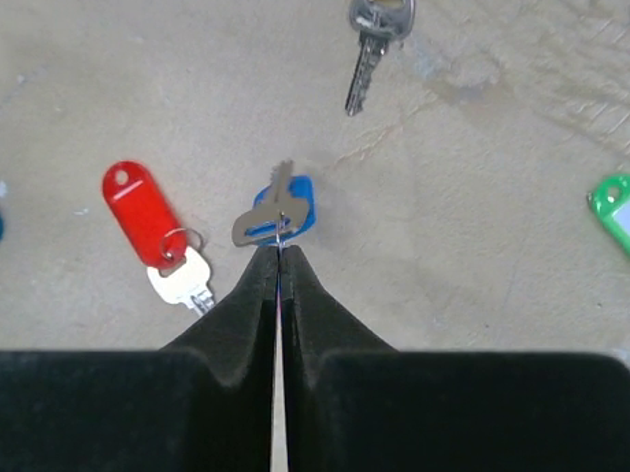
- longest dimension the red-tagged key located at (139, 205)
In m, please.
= 0.049
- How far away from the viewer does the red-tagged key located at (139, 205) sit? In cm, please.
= 22.3
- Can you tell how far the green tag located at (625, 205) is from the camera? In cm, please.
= 20.7
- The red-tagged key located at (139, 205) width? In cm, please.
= 2.2
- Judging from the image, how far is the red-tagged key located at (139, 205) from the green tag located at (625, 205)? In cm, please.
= 19.4
